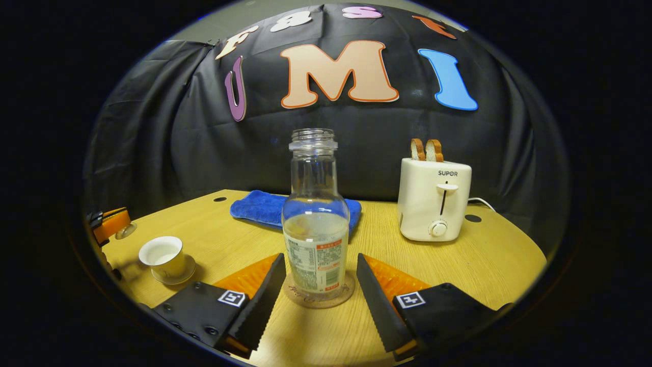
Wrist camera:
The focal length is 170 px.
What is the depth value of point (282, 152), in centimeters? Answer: ~54.6cm.
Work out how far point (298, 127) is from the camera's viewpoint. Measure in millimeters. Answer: ~493mm.
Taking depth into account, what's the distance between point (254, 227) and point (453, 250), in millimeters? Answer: ~430mm.
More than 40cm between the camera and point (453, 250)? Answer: Nope.
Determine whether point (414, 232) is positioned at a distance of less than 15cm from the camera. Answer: Nope.
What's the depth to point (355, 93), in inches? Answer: ~15.6in.
